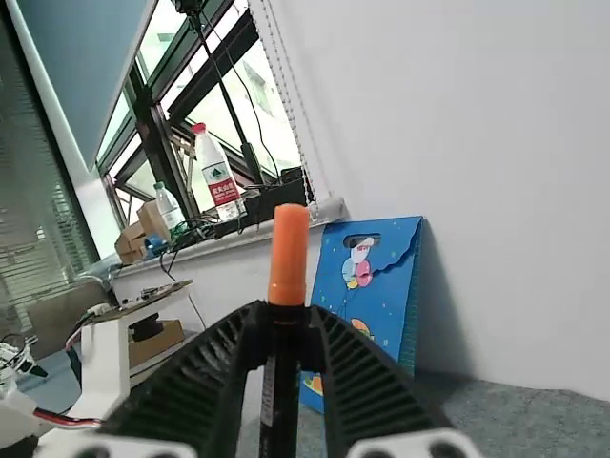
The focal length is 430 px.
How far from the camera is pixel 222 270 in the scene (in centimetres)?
103.1

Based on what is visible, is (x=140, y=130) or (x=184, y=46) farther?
(x=140, y=130)

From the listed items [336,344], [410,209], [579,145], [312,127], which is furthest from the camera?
[312,127]

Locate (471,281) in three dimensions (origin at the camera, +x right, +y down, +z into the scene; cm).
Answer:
(18.2, 6.0, 49.9)

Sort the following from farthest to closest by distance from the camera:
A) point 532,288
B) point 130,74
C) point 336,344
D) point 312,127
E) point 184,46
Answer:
1. point 130,74
2. point 184,46
3. point 312,127
4. point 532,288
5. point 336,344

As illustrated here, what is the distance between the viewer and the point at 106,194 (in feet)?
7.13

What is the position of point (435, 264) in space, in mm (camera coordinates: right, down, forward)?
(150, 44, 533)

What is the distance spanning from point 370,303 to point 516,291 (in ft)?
0.55

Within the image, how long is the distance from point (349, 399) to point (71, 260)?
2.63 m

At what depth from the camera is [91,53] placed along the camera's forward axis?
1.43m

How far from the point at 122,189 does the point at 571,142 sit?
2.01 m

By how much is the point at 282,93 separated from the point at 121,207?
5.668 feet

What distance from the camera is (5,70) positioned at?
2.32 m

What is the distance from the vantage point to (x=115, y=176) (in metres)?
2.03

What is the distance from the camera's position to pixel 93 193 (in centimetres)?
218.0

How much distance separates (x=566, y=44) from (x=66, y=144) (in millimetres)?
2321

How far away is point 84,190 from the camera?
7.170 feet

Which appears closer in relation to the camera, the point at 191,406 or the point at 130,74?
the point at 191,406

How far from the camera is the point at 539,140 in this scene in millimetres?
399

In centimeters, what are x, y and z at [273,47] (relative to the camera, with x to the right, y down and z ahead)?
(-6.1, -27.4, 64.8)

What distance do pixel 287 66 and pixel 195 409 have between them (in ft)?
2.03

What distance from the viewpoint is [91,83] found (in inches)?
59.50

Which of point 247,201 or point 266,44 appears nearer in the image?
point 266,44
